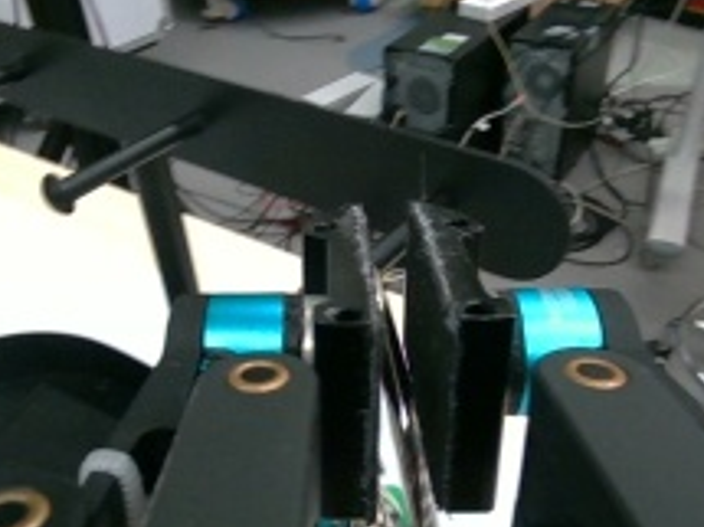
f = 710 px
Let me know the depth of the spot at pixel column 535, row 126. 160.4 centimetres
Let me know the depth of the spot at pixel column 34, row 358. 34.3 centimetres
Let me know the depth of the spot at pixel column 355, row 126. 14.9 centimetres
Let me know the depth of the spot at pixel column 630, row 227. 157.2 centimetres
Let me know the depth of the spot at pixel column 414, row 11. 271.1 centimetres
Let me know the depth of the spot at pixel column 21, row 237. 46.3 centimetres
